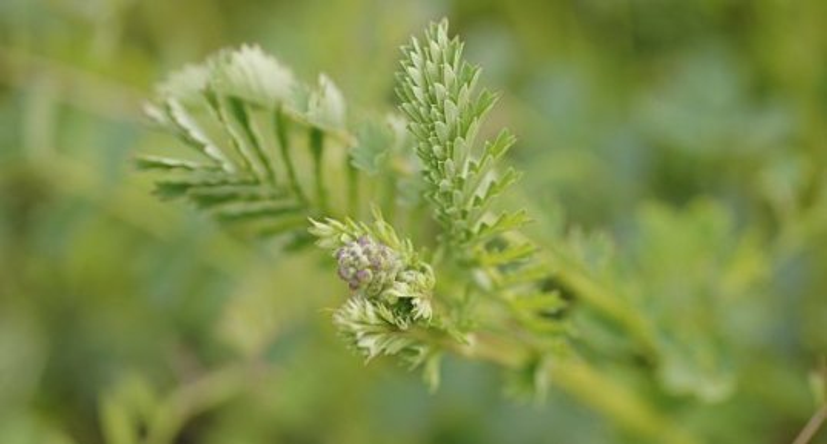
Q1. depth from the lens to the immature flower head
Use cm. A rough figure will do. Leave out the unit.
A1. 23

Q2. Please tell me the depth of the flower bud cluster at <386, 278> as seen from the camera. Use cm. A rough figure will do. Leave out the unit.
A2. 23

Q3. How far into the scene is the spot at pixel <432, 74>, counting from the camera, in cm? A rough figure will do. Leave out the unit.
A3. 23

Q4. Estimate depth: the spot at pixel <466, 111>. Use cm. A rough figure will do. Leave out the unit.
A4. 23

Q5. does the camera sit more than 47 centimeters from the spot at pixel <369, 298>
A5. no

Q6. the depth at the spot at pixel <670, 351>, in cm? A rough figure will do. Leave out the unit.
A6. 32

